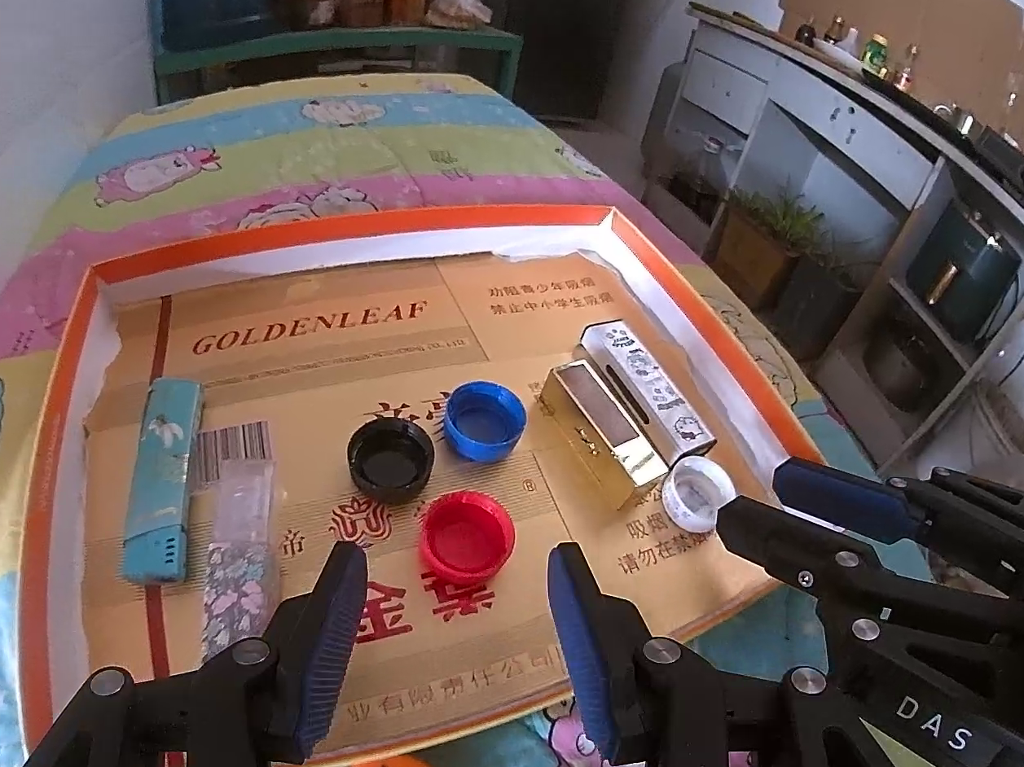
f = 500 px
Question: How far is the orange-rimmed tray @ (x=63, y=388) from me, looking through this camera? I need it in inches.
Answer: The depth is 6.2 in.

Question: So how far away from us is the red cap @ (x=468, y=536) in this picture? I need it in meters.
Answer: Approximately 0.167 m.

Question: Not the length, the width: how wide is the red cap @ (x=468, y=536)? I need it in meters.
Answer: Probably around 0.031 m.

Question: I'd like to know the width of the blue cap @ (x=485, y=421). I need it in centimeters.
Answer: Best guess: 3.1 cm.

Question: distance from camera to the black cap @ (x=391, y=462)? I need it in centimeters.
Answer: It's 17.8 cm away.

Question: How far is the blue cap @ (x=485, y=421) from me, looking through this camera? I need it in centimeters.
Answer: That's 19.8 cm.

